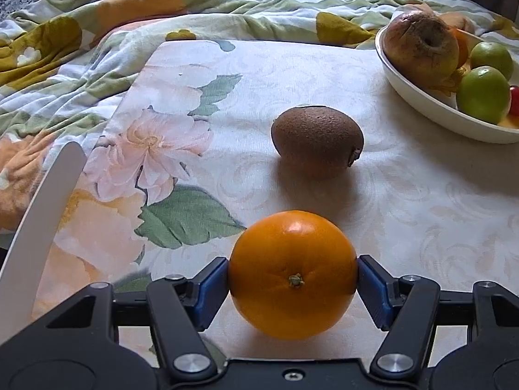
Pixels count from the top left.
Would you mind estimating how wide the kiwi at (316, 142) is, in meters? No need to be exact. about 0.06 meters
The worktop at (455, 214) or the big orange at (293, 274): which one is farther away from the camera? the worktop
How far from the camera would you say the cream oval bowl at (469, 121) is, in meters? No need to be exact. about 0.24 meters
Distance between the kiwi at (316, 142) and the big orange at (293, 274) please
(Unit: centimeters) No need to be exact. about 11 centimeters
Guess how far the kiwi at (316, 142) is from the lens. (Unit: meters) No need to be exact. about 0.21 meters
